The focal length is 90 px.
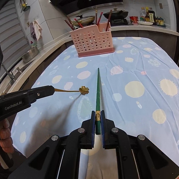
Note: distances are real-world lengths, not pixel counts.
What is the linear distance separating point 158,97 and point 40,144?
12.51 inches

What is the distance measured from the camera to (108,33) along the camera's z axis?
0.303m

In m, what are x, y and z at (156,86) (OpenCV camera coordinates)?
(0.172, -0.010, 0.175)

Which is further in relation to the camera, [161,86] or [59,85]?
[59,85]

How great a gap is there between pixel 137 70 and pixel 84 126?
0.780 ft

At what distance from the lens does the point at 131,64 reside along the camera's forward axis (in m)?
0.264

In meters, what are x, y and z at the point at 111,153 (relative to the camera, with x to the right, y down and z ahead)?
(0.035, 0.112, 0.116)

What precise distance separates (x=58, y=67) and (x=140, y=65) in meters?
0.377

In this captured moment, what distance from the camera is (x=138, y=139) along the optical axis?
0.057 metres

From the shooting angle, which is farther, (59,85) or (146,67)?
(59,85)

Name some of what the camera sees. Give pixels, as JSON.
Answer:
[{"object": "gold band", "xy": [98, 115]}]

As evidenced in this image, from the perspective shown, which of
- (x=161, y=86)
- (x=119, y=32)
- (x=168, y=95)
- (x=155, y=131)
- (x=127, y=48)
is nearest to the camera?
(x=155, y=131)

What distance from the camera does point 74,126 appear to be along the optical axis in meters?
0.176

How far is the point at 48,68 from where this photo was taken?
463 mm

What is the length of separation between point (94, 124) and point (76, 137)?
29 mm

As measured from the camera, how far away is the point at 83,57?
40.4 centimetres

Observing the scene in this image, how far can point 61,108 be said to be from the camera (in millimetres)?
223

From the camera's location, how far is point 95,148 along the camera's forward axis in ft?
0.430
